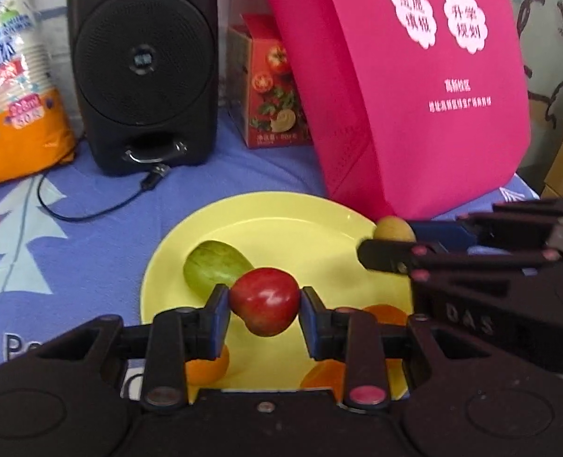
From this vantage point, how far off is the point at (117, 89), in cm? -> ~24.7 centimetres
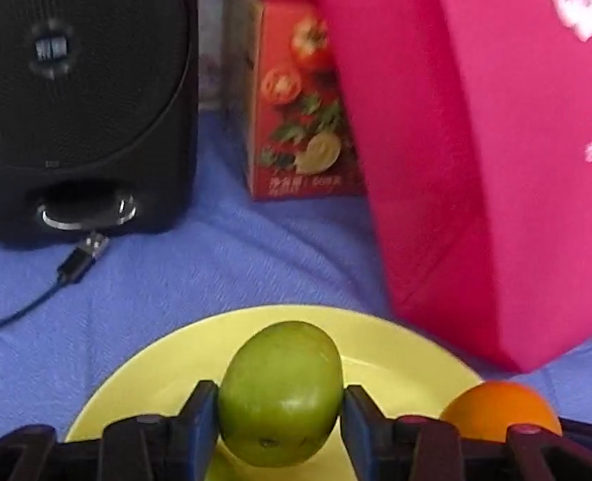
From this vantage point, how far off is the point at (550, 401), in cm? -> ~22.0 centimetres
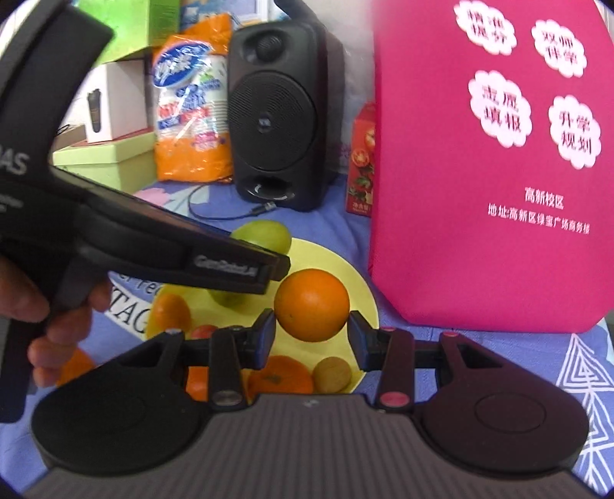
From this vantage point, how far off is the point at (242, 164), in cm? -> ~34.2 centimetres
